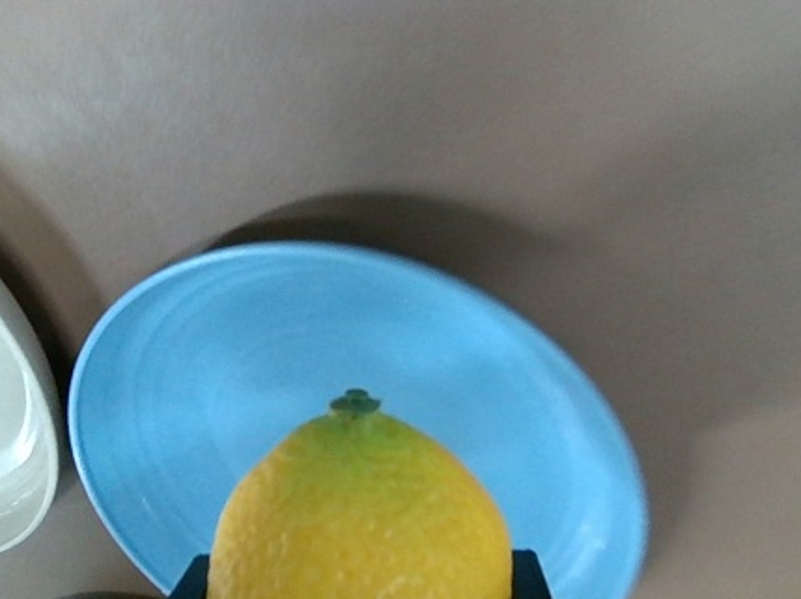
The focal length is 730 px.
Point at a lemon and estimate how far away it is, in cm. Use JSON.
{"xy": [361, 585], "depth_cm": 11.9}
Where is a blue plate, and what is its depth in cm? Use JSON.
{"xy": [228, 349], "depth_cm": 25.4}
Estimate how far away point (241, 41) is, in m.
0.208
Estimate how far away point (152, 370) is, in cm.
25.9
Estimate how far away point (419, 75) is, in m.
0.201
